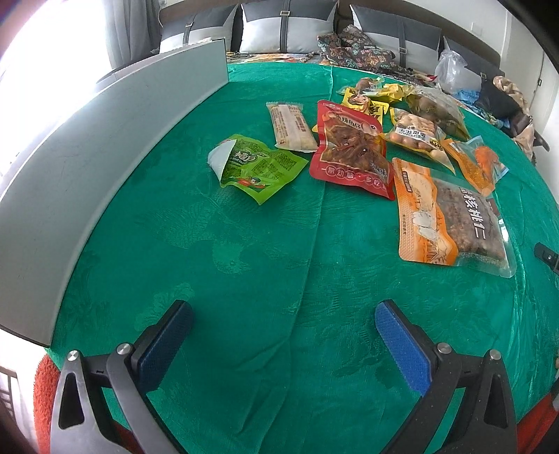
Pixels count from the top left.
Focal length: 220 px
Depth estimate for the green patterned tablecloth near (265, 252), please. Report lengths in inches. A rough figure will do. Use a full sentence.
The distance between the lens and the green patterned tablecloth near (265, 252) is 5 inches.
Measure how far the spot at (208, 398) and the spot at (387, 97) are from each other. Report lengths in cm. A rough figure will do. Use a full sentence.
The vector from the spot at (208, 398) to the spot at (387, 97) has a length of 41 centimetres.
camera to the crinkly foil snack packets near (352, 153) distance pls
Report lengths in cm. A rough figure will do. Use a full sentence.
The depth of the crinkly foil snack packets near (352, 153) is 16 centimetres.
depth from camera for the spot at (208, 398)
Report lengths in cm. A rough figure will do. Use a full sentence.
From where the picture was taken, the spot at (208, 398) is about 8 centimetres away.
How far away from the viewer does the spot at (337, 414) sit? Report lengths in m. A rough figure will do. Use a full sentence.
The range from the camera to the spot at (337, 414) is 0.08 metres.
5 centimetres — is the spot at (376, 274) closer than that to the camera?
no
